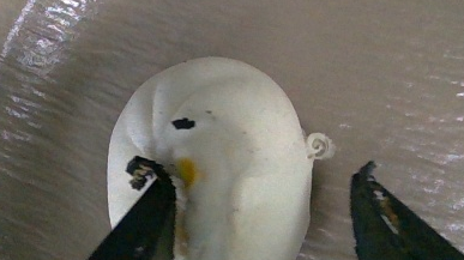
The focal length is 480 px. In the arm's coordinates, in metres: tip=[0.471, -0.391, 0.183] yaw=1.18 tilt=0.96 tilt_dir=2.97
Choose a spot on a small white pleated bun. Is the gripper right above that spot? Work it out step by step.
Small white pleated bun: at (227, 143)
Going straight down, the gripper lands at: (255, 189)
Gap right in the image ≈ -0.003 m
Gap up in the image ≈ 0.007 m
Image right, in the arm's axes = (cos(yaw), sin(yaw)) = (cos(1.18), sin(1.18)) = (0.381, 0.925)
Image up, in the arm's axes = (-sin(yaw), cos(yaw)) = (-0.925, 0.381)
Move = gap right * image right + gap up * image up = -0.003 * (0.381, 0.925) + 0.007 * (-0.925, 0.381) = (-0.008, 0.000) m
New position = tip + move = (0.471, -0.391) + (-0.008, 0.000) = (0.463, -0.391) m
Length of the move = sqrt((-0.008)^2 + 0.000^2) = 0.008 m
Lined up (within 0.02 m)? 0.008 < 0.02, so yes
